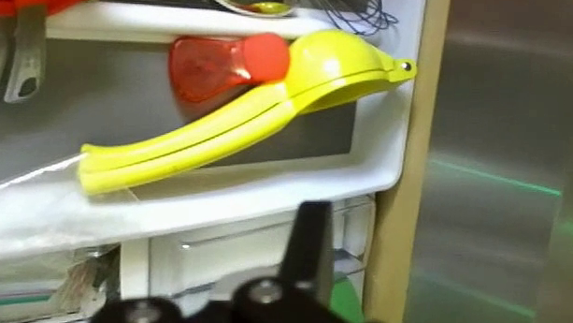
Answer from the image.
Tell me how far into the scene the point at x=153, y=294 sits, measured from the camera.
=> 46.6 cm
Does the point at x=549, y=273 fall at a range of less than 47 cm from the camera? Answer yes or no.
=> Yes
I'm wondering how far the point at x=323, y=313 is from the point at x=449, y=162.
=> 18.9 cm
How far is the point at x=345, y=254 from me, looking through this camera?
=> 53.7 cm
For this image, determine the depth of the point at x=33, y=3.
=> 34.3 cm
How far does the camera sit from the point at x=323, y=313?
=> 11.2 cm
